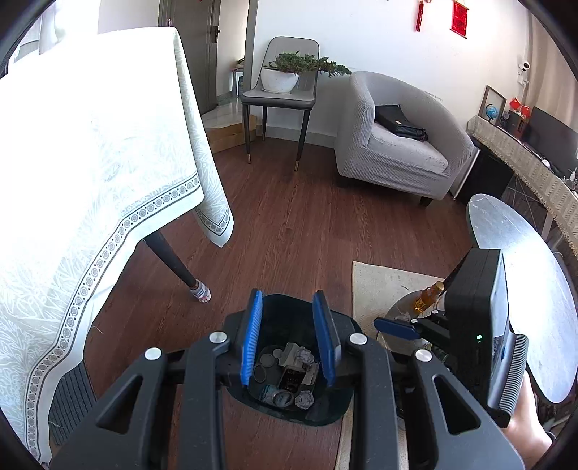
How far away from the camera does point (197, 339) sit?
1.931 ft

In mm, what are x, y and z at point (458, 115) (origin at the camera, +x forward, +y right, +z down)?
(1115, 1312, -949)

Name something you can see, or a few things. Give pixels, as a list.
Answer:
- bare forearm (525, 426)

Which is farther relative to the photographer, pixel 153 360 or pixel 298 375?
pixel 298 375

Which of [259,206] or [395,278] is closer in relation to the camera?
[395,278]

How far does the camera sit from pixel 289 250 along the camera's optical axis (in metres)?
0.867

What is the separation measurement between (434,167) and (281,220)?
2.760ft

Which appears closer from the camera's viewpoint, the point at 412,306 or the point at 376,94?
the point at 412,306

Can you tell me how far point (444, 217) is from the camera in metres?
1.167

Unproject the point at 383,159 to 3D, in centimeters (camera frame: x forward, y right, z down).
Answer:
(95.8, 47.0, -38.8)

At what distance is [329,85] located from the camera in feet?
4.033

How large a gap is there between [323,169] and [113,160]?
4.201ft

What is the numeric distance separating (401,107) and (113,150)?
1.557 m

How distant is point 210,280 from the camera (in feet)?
2.421

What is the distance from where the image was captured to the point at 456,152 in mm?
853

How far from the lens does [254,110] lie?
1.485 meters

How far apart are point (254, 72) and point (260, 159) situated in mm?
704

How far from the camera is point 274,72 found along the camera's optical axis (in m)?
0.962
